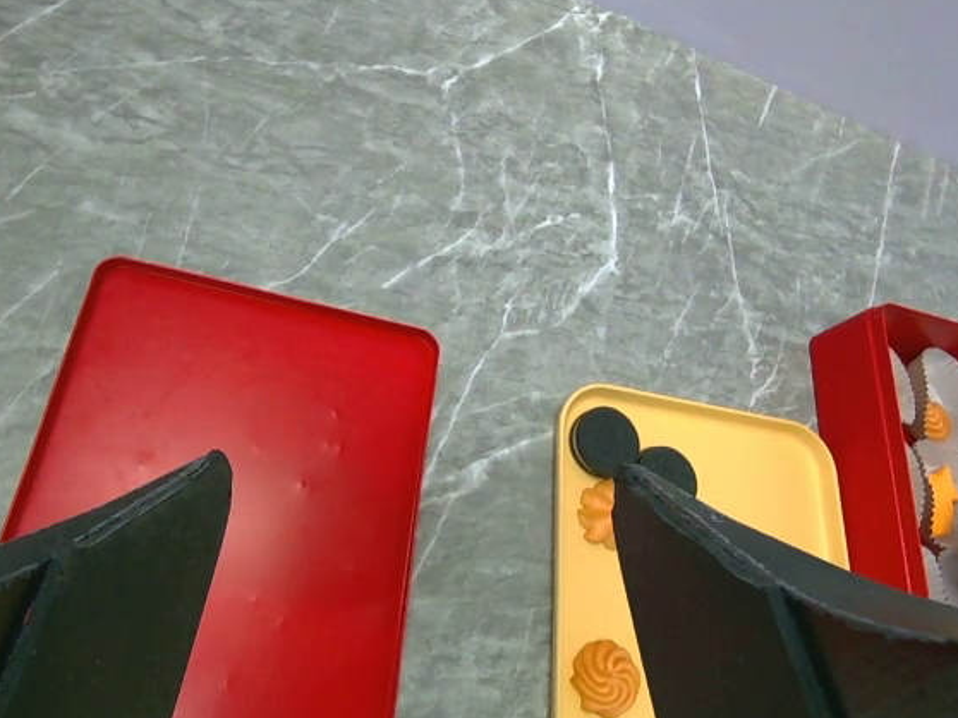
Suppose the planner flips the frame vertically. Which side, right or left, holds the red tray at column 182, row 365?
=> left
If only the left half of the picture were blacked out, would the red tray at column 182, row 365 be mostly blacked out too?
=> yes
